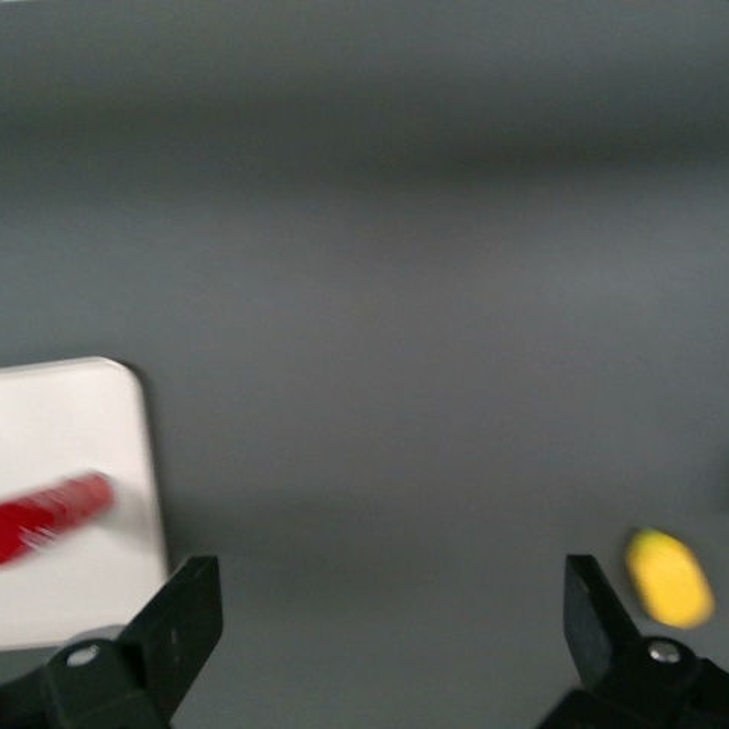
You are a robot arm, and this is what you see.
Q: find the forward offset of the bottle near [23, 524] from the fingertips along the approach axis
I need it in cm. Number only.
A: 25.6
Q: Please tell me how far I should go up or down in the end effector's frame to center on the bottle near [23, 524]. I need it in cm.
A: down by 9.7
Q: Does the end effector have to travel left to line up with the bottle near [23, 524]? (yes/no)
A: yes
